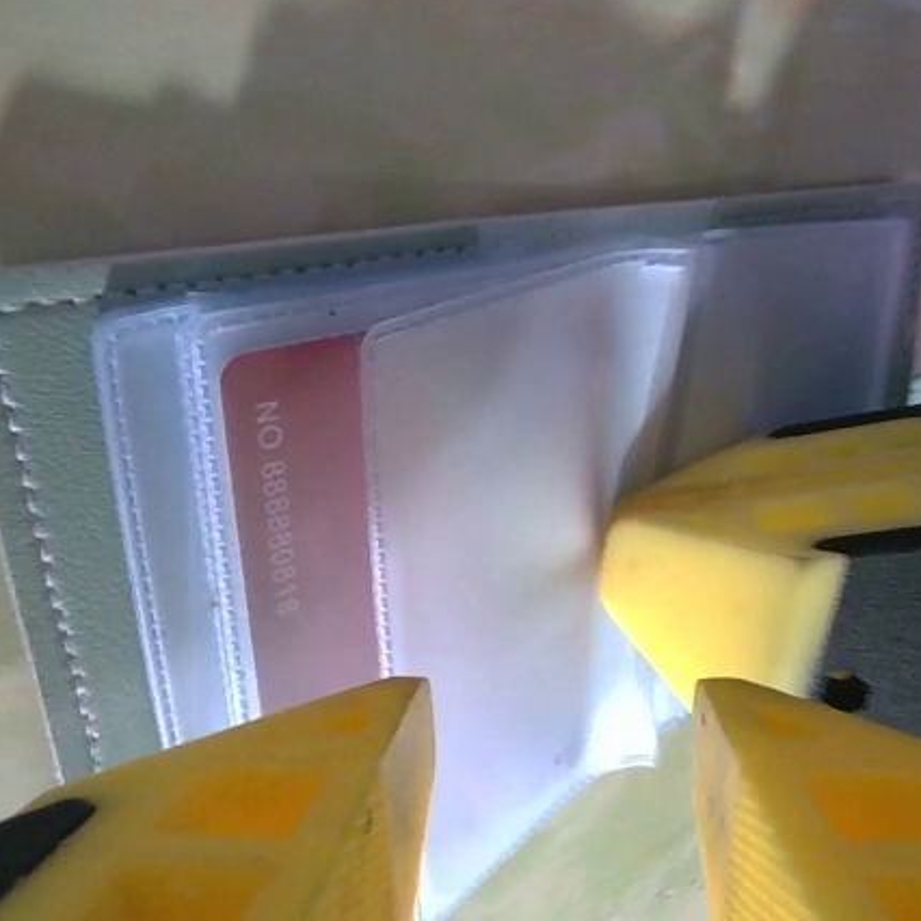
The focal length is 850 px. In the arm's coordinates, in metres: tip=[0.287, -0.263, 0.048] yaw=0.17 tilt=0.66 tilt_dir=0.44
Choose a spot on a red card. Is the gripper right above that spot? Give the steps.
Red card: at (292, 532)
Spot straight below the gripper: (447, 568)
Offset right in the picture ≈ -0.020 m
Offset up in the picture ≈ 0.012 m
Picture right, in the arm's axes = (cos(yaw), sin(yaw)) = (cos(0.17), sin(0.17)) = (0.986, 0.169)
Picture up, in the arm's axes = (-sin(yaw), cos(yaw)) = (-0.169, 0.986)
Move = offset right × picture right + offset up × picture up = -0.020 × (0.986, 0.169) + 0.012 × (-0.169, 0.986) = (-0.022, 0.008) m
Target = tip + move = (0.287, -0.263) + (-0.022, 0.008) = (0.265, -0.255) m
Length of the move = √((-0.022)² + 0.008²) = 0.023 m
Lined up (within 0.02 m)? 0.023 ≥ 0.02, so no
